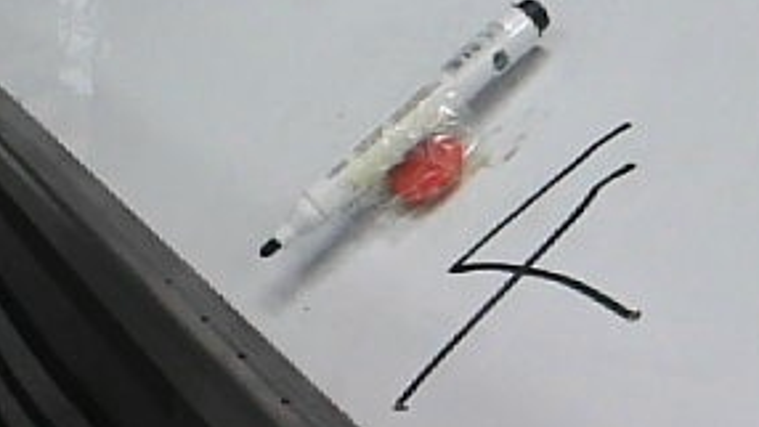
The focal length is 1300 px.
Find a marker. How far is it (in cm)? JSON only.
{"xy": [505, 41], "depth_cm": 45.2}
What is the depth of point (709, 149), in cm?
39.5
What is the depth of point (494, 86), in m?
0.47
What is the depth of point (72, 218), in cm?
56.9
